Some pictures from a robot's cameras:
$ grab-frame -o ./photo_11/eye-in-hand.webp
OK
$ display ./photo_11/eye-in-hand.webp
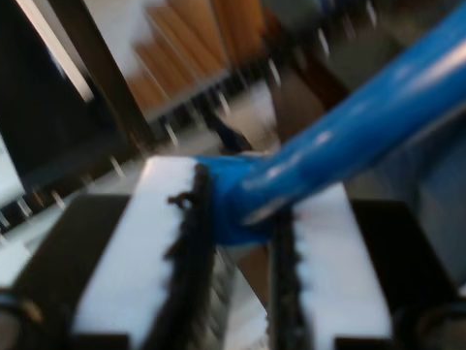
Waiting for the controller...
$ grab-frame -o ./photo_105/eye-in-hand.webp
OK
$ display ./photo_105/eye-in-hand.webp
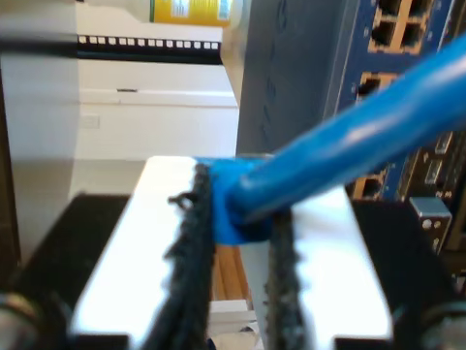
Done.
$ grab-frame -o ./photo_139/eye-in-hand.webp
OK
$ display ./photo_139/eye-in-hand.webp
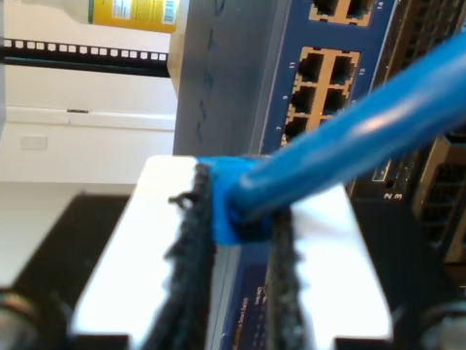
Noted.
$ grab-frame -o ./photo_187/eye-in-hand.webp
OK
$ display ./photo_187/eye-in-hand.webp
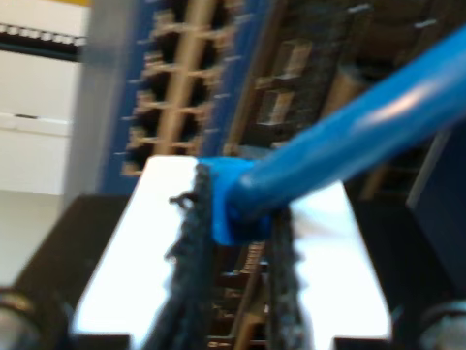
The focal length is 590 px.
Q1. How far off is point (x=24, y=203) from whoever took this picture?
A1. 333.3 cm or so.

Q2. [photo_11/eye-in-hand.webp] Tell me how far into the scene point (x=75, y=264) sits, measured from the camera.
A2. Looks like 7.9 cm.

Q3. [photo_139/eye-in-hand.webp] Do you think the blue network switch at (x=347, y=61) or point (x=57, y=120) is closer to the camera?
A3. Should be the blue network switch at (x=347, y=61).

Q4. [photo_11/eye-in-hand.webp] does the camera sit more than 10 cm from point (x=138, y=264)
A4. No

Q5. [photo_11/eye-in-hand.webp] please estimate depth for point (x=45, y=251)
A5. The depth is 8.2 cm.

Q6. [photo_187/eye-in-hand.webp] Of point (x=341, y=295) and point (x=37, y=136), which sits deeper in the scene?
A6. point (x=37, y=136)

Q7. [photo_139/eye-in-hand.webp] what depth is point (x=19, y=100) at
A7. 315.0 cm or so.

